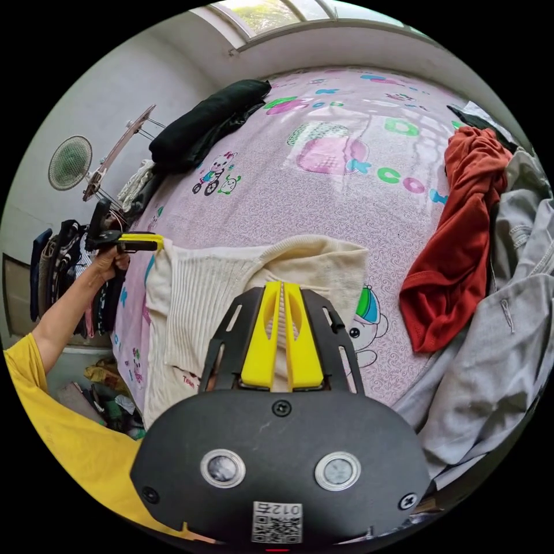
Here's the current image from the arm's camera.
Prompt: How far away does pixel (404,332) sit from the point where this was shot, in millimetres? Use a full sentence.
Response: The camera is separated from pixel (404,332) by 154 millimetres.

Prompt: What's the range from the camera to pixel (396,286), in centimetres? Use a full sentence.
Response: In camera coordinates, pixel (396,286) has a depth of 17.0 centimetres.

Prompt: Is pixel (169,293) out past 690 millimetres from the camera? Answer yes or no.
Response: no

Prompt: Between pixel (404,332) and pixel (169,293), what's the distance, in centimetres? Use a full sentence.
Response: The distance separating pixel (404,332) and pixel (169,293) is roughly 41.4 centimetres.

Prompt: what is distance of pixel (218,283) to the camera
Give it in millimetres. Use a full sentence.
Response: Relative to the camera, pixel (218,283) sits at a depth of 239 millimetres.

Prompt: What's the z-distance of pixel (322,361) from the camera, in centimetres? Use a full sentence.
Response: Pixel (322,361) lies at roughly 6.5 centimetres from the camera.

